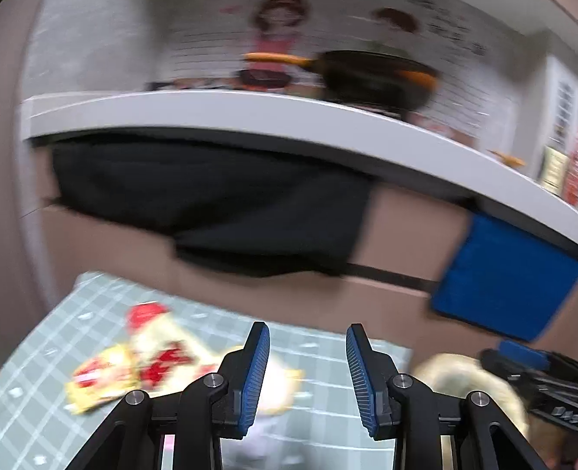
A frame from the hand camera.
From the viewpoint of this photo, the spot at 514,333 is 15 inches away.
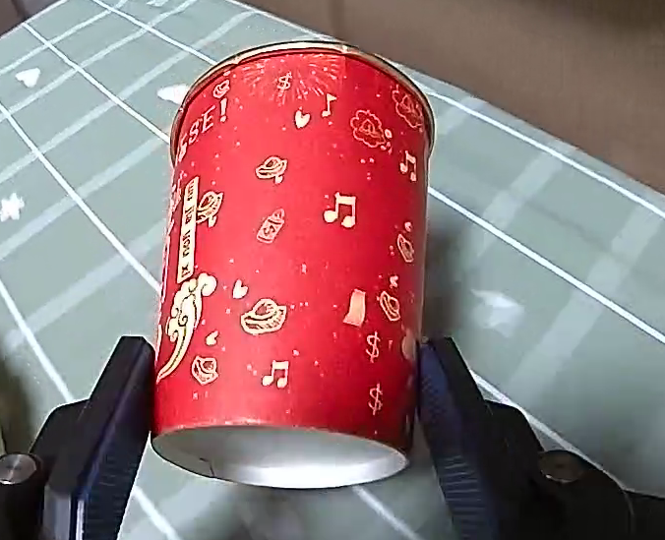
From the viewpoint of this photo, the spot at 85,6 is 14 inches away.
